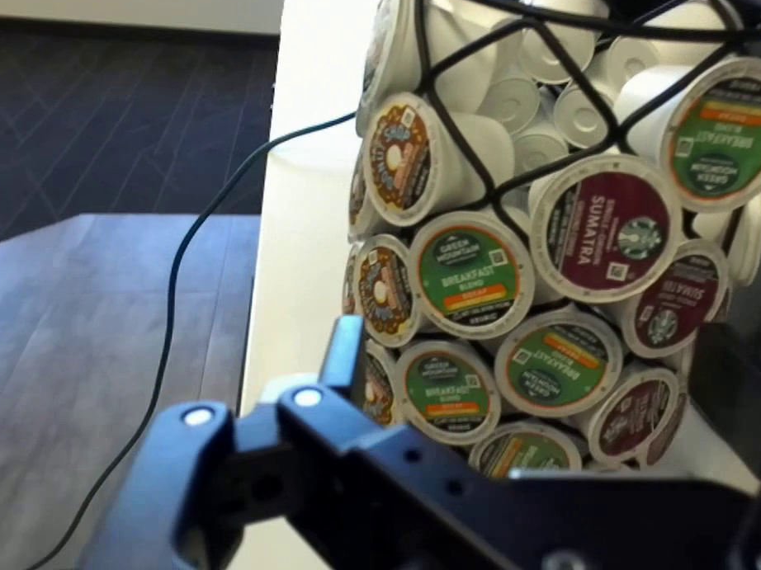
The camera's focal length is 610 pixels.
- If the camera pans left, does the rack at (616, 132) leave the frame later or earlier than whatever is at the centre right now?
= earlier
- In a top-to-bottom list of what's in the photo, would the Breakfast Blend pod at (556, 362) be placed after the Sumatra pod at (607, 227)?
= yes
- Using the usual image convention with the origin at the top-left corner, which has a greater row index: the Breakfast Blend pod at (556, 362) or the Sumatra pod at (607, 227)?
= the Breakfast Blend pod
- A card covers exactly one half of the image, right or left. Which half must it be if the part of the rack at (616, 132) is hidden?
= right
